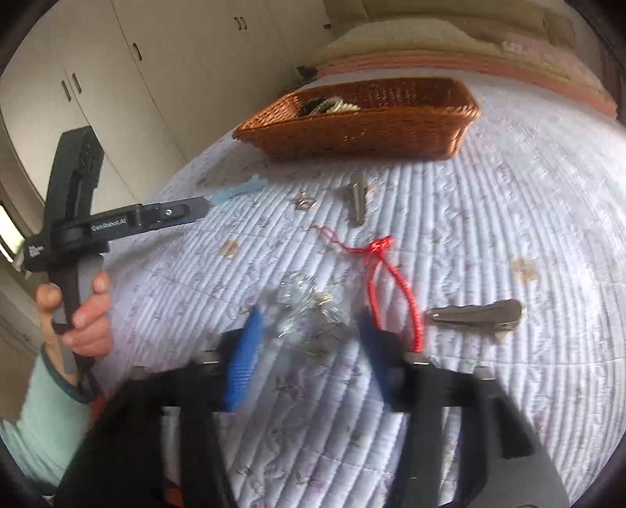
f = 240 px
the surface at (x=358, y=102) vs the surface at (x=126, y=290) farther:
surface at (x=358, y=102)
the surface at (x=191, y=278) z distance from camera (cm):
20
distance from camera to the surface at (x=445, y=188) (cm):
18
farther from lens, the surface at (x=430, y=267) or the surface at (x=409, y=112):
surface at (x=409, y=112)
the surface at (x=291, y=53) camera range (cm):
154
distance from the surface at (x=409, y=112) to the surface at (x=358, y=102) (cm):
20
